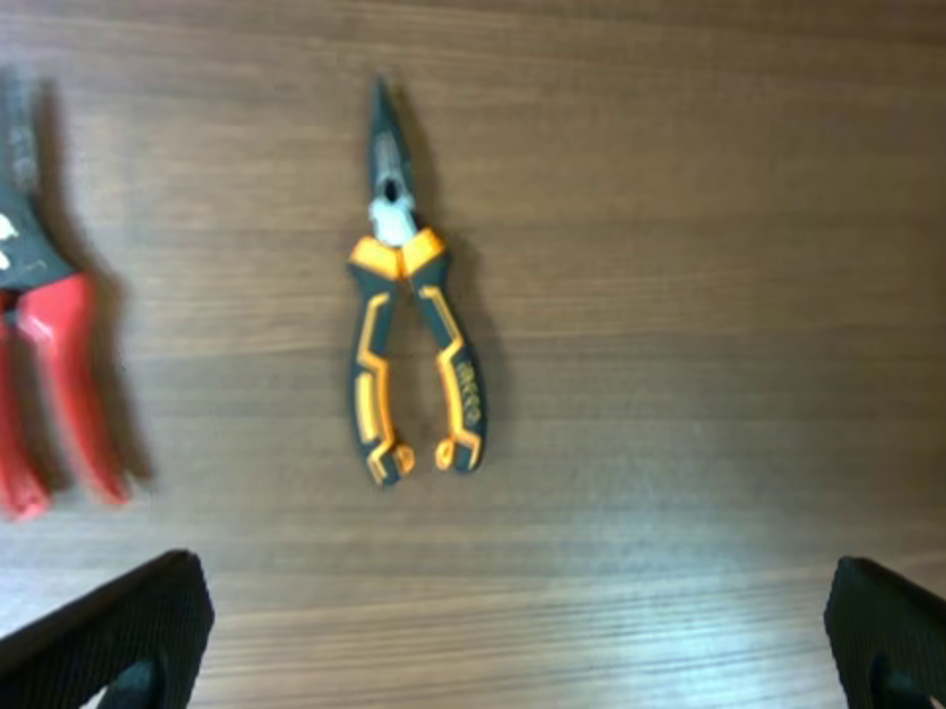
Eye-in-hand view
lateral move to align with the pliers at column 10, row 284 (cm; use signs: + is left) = 19.7
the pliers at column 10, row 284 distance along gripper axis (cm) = 15.9
